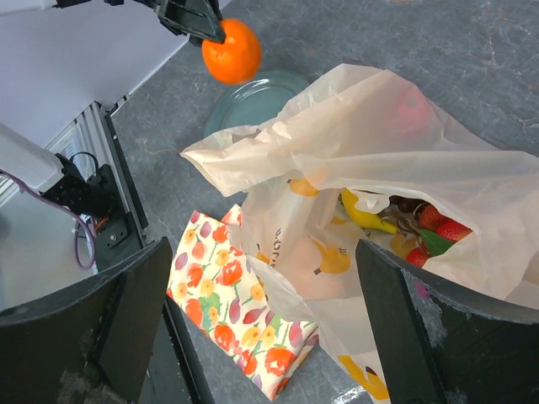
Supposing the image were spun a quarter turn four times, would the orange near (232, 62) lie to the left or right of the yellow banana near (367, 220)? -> Left
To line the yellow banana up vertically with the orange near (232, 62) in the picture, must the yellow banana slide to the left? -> Yes
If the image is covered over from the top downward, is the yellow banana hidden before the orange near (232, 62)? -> No
